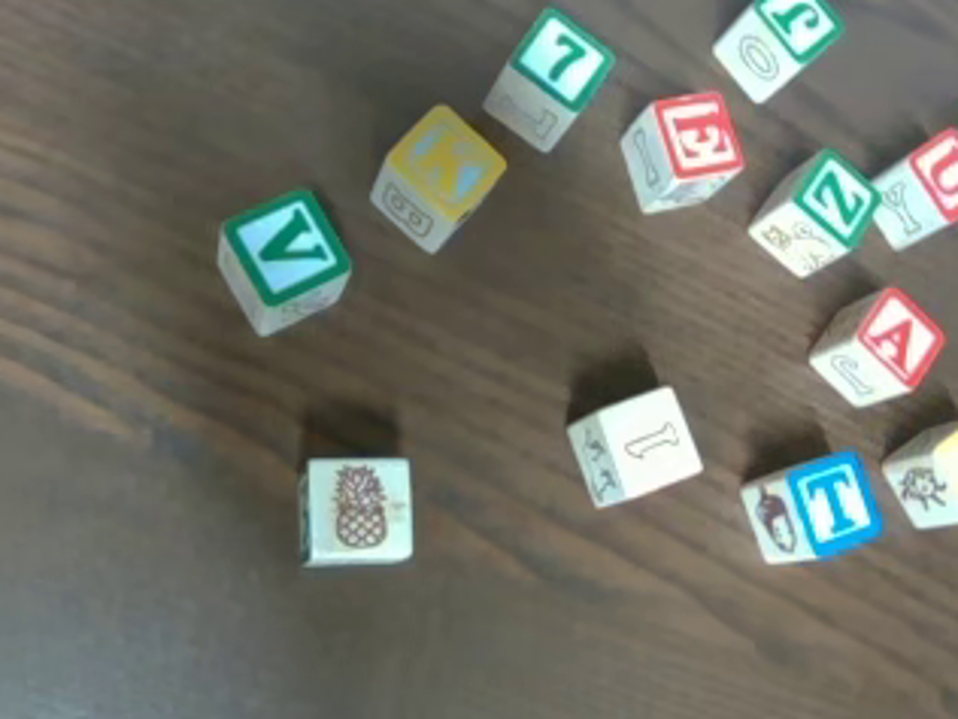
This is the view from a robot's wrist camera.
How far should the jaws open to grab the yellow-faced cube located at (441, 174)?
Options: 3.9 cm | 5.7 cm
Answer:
3.9 cm
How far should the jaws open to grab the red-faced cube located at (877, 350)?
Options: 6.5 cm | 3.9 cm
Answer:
3.9 cm
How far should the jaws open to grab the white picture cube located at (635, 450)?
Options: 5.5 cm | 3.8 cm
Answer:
3.8 cm
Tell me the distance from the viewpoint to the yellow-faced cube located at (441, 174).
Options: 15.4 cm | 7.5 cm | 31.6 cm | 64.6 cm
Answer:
31.6 cm
